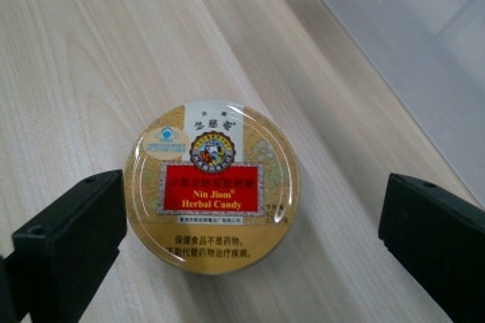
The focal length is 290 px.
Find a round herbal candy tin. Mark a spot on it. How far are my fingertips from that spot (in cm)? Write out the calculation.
Where the fingertips would meet: at (246, 183), depth ≈ 11.2 cm
Round herbal candy tin: at (212, 171), depth ≈ 11.6 cm
Forward = object depth − fingertip depth = 11.6 − 11.2 = 0.4 cm
Right of the fingertips ≈ -1.3 cm
Down from the fingertips ≈ -0.5 cm
Straight-line distance = √(forward² + right² + down²) = √(0.4² + (-1.3)² + (-0.5)²) = 1.4 cm
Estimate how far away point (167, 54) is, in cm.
15.9
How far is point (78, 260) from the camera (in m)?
0.065
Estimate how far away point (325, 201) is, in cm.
13.5
